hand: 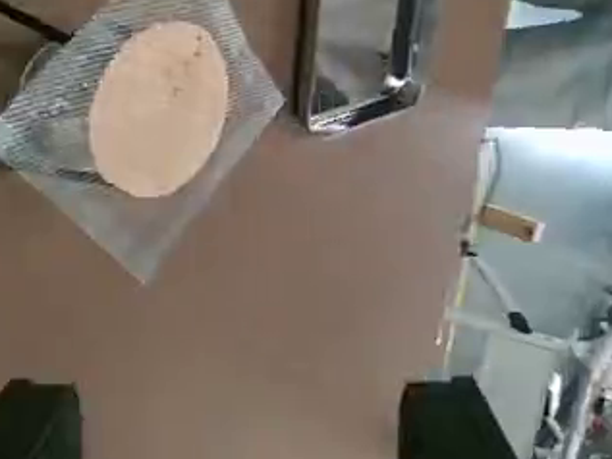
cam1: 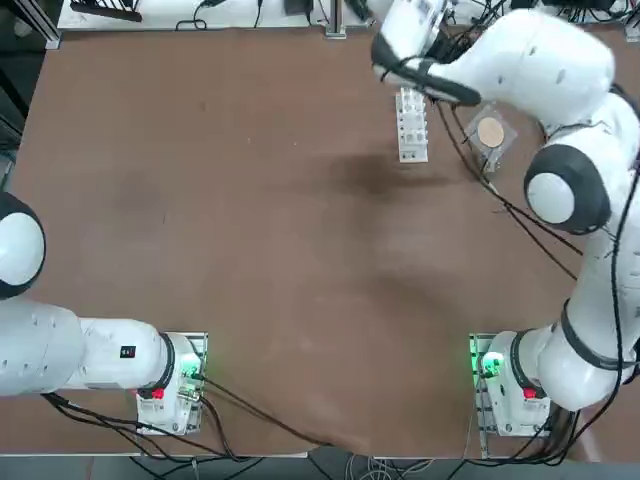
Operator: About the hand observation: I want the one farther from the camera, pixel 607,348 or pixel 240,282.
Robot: Pixel 607,348, it's more distant.
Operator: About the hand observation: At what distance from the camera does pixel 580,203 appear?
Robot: I'd say 4.753 m.
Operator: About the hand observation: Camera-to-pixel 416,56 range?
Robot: Somewhere near 0.754 m.
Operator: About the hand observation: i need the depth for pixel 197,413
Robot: It's roughly 0.680 m from the lens.
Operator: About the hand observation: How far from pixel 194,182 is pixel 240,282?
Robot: It's about 0.296 m.
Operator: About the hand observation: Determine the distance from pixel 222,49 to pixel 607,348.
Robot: They're about 2.620 m apart.
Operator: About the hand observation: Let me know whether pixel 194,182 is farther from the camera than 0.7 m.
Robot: Nope.
